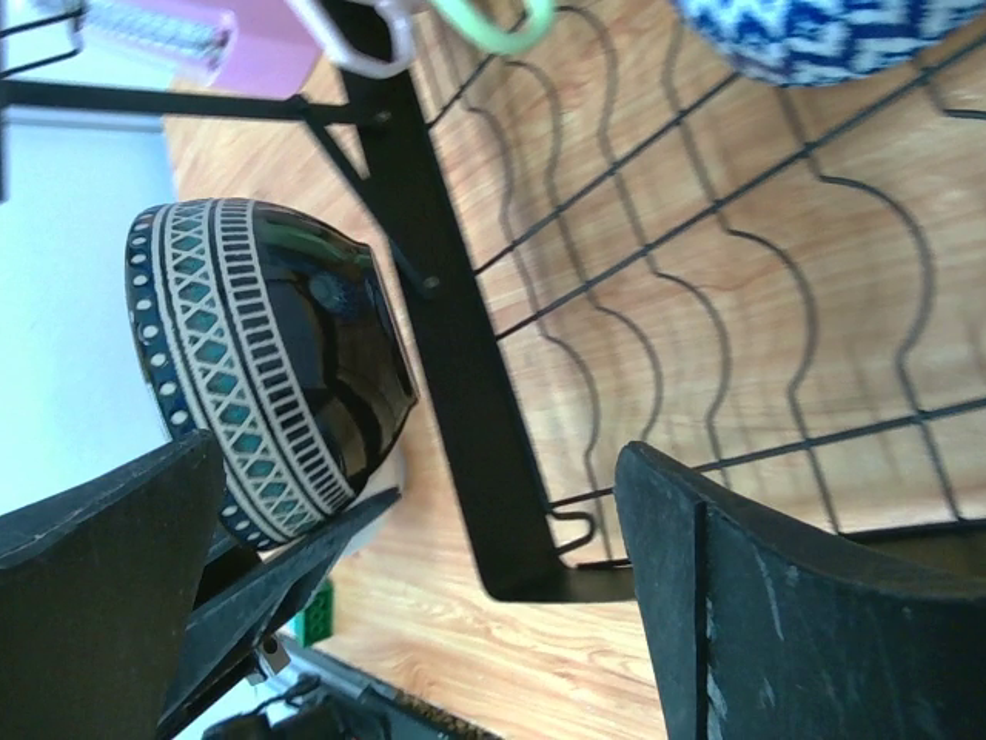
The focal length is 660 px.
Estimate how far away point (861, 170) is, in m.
0.221
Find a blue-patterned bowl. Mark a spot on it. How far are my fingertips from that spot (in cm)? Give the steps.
Where the fingertips would meet: pixel (416, 446), depth ≈ 14.9 cm
Blue-patterned bowl: pixel (270, 353), depth ≈ 16.4 cm
Forward = object depth - fingertip depth = 16.4 - 14.9 = 1.5 cm
Right of the fingertips ≈ -3.7 cm
Down from the fingertips ≈ -2.1 cm
Distance = √(forward² + right² + down²) = √(1.5² + (-3.7)² + (-2.1)²) = 4.5 cm
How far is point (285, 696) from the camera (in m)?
0.686
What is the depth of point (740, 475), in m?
0.272
